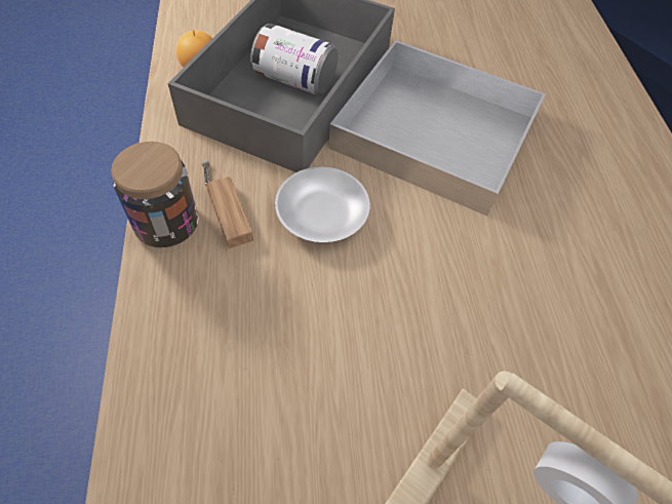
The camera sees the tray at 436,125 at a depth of 31 inches.
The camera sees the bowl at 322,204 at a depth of 27 inches.
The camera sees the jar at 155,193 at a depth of 22 inches.
